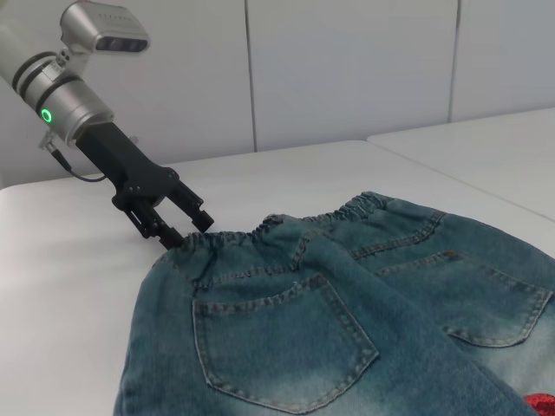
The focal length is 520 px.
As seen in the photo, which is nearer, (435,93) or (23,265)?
(23,265)

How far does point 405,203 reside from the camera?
23.43 inches

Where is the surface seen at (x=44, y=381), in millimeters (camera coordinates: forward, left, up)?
(368, 166, -120)

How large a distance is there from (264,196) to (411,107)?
429 mm

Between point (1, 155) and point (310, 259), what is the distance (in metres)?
0.563

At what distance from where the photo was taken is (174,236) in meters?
0.528

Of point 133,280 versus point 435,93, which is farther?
point 435,93

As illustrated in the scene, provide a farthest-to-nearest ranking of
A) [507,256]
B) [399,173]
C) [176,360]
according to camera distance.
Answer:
[399,173] → [507,256] → [176,360]

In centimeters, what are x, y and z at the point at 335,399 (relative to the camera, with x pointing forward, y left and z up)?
(34.0, -3.3, -12.3)

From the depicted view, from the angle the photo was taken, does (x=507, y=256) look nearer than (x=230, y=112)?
Yes

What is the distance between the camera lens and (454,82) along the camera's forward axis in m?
0.996

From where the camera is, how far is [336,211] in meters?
0.603

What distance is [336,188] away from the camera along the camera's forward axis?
28.02 inches

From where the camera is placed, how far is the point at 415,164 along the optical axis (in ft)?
2.607

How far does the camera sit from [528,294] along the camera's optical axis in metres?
0.432

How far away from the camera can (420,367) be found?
1.152 ft

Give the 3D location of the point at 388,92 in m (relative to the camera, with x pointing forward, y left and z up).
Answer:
(0.958, -0.191, 0.213)

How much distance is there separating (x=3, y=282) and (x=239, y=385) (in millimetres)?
288

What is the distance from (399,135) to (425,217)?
0.427m

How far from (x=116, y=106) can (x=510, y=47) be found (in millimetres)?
728

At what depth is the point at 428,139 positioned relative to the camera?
0.926 metres

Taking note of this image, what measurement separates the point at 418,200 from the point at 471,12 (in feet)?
1.586

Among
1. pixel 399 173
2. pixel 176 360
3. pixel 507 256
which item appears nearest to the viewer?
pixel 176 360
